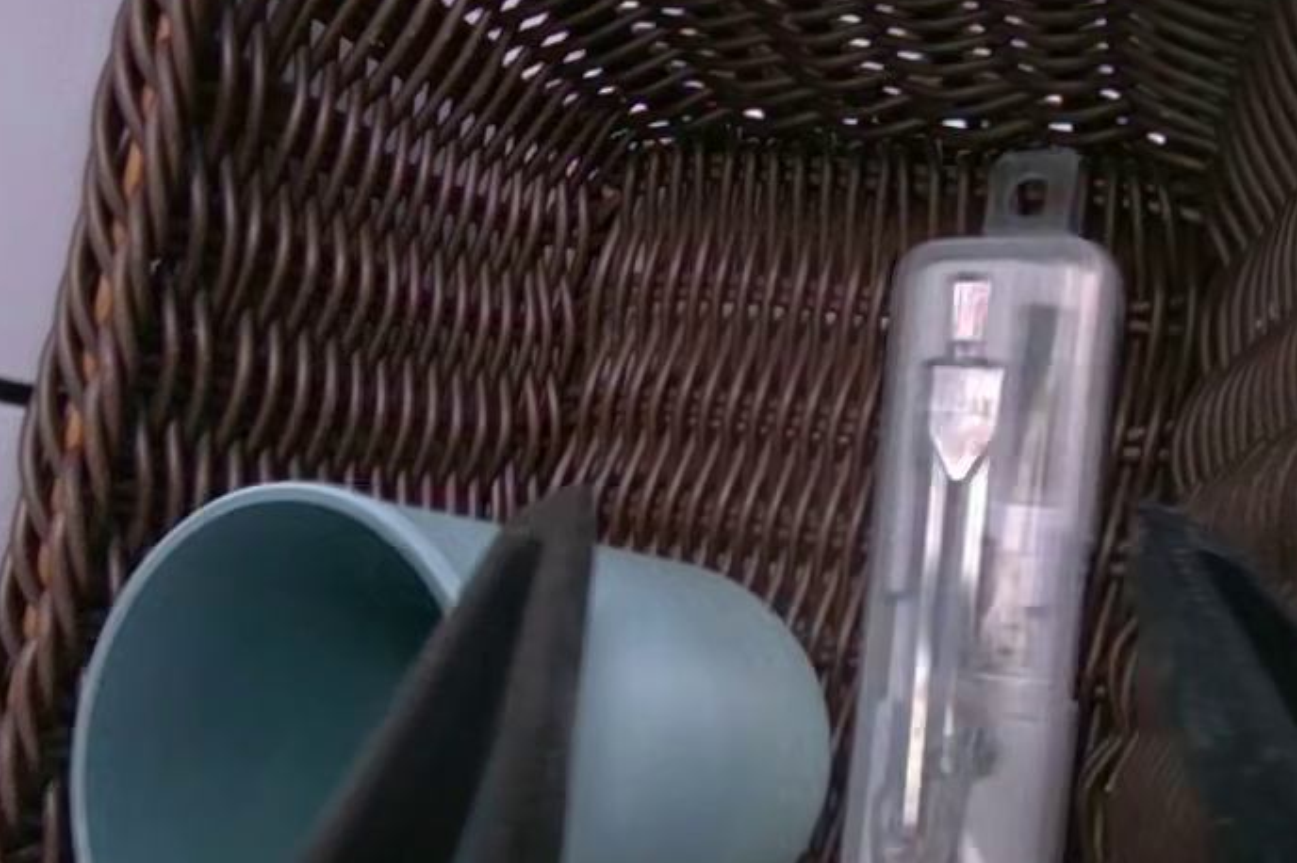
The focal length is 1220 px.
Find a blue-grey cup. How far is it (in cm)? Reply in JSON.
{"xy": [685, 750], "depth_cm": 17.4}
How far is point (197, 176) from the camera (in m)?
0.188
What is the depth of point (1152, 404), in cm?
21.5
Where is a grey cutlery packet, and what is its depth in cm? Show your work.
Pixel: (983, 635)
Opposite edges: (868, 565), (1085, 586)
Size in the image = √((1085 - 868)² + (586 - 565)²) = 218 px
True size ≈ 3.9 cm
Depth = focal length · true size / size in the image = 1220 · 3.9 / 218 = 21.8 cm
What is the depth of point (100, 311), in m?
0.187
